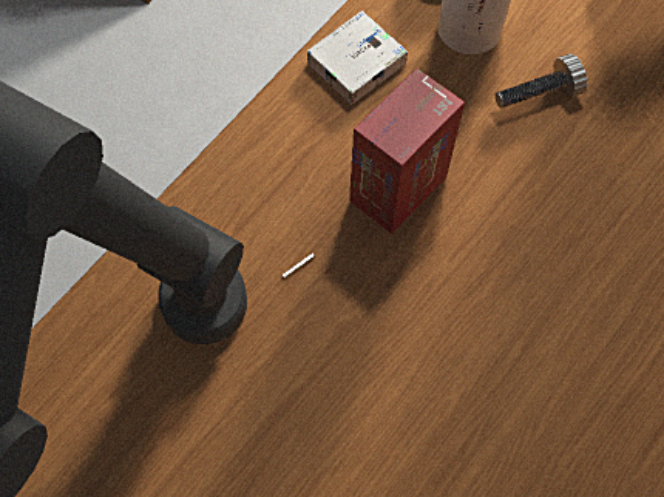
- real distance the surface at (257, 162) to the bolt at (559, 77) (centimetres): 35
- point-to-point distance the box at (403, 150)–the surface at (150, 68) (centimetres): 113
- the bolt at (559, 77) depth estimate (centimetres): 115
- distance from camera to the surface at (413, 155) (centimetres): 96
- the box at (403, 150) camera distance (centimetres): 96
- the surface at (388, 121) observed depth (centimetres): 98
